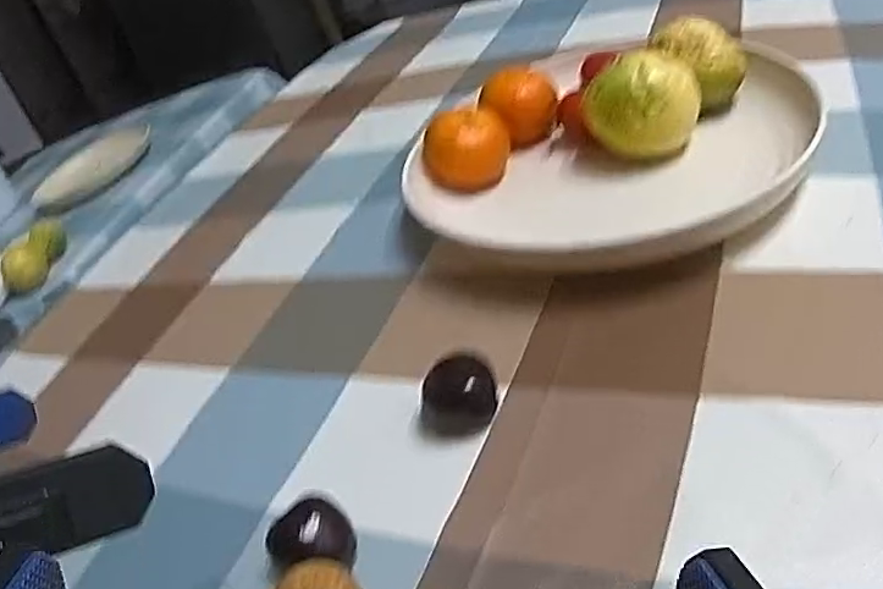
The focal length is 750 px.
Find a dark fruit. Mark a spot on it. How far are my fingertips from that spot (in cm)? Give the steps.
Where the fingertips would meet: at (375, 558), depth ≈ 12.9 cm
Dark fruit: at (310, 528), depth ≈ 21.2 cm
Ahead = object depth - fingertip depth = 21.2 - 12.9 = 8.3 cm
Right of the fingertips ≈ -1.8 cm
Down from the fingertips ≈ 1.5 cm
Distance = sqrt(ahead^2 + right^2 + down^2) = sqrt(8.3^2 + (-1.8)^2 + 1.5^2) = 8.6 cm
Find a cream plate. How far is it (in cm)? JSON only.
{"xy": [568, 208], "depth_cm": 31.9}
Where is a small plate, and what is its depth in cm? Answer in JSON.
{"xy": [106, 158], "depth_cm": 100.4}
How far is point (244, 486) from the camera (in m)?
0.267
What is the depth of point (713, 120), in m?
0.326
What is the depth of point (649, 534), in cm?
18.9
